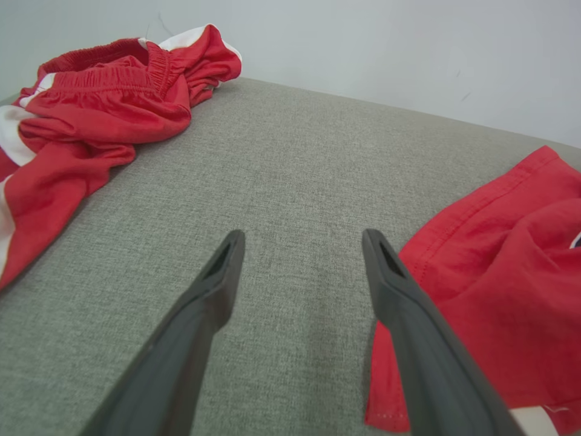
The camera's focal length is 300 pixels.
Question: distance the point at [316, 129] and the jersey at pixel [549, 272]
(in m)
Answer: Between the point at [316, 129] and the jersey at pixel [549, 272], the distance is 0.201m.

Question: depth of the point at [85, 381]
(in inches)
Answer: The camera is separated from the point at [85, 381] by 4.8in.

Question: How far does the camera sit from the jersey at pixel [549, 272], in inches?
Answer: The camera is separated from the jersey at pixel [549, 272] by 6.1in.

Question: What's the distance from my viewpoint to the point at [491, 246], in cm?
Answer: The z-distance from the camera to the point at [491, 246] is 17.1cm.

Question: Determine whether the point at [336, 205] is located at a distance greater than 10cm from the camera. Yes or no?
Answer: Yes

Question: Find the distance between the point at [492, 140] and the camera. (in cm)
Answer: The distance between the lens and the point at [492, 140] is 33.1cm.

